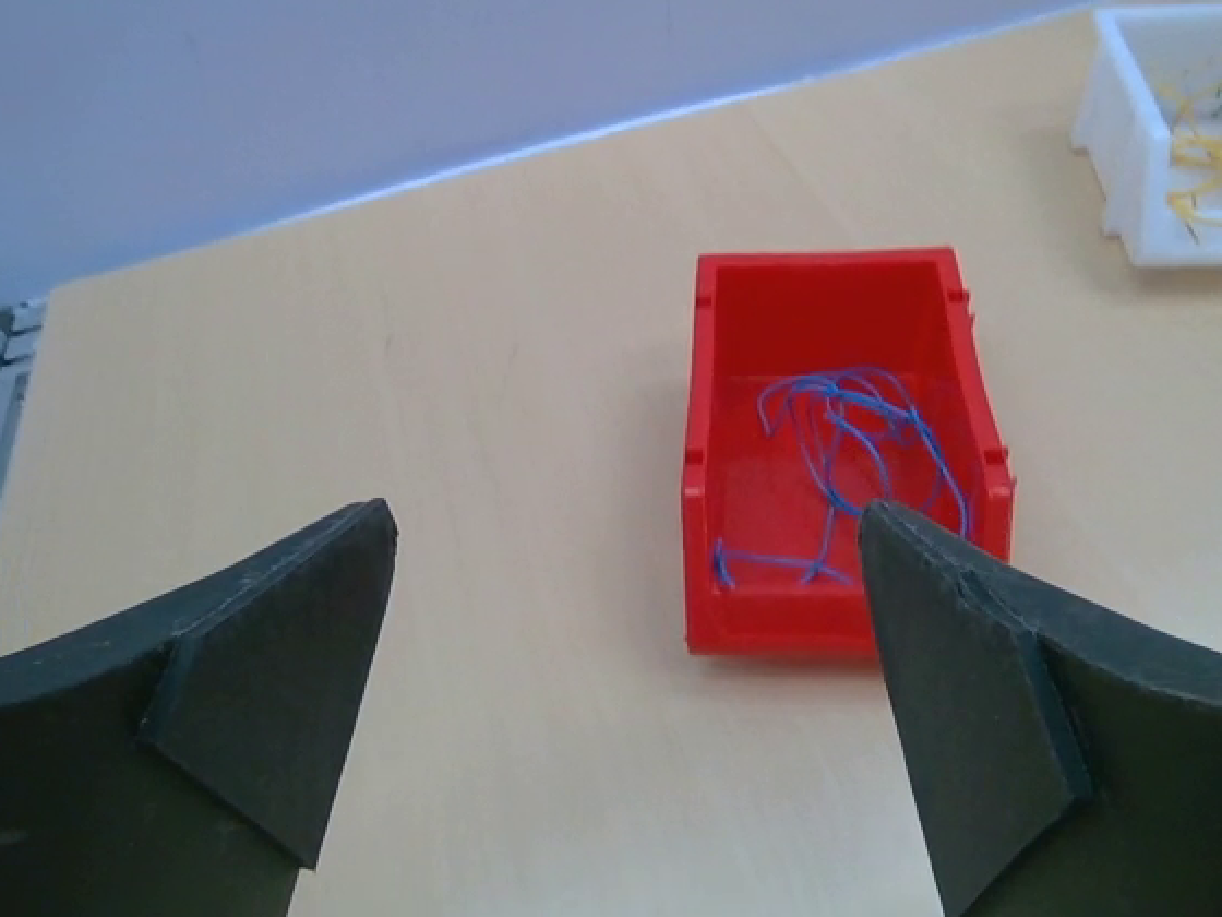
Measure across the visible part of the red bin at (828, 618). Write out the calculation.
Real size ≈ 18.3 cm
Opposite edges: (840, 255), (852, 663)
Apparent size = √((852 - 840)² + (663 - 255)²) = 408 px
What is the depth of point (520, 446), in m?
0.445
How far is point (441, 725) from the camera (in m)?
0.351
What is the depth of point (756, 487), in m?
0.410
